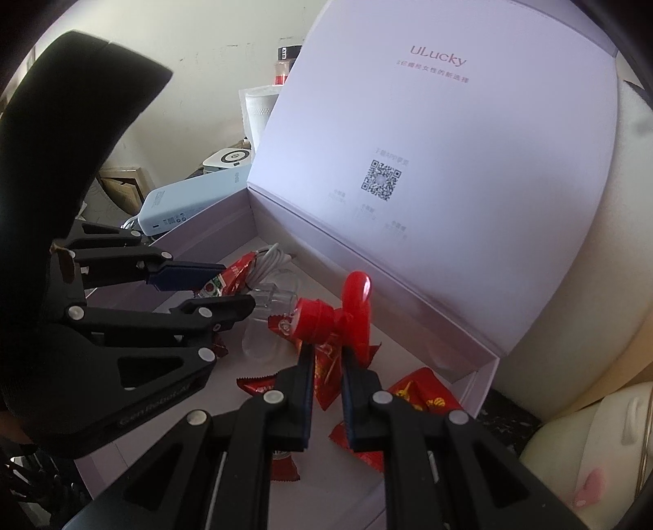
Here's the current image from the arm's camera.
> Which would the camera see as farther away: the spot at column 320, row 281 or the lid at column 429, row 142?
The spot at column 320, row 281.
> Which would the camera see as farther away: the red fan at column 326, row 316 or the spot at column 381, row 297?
The spot at column 381, row 297.
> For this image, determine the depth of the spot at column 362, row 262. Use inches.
6 inches.
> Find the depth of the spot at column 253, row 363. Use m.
0.16 meters.
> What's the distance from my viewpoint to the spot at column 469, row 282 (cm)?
11 centimeters.
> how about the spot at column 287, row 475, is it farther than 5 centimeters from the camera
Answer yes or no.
Yes.
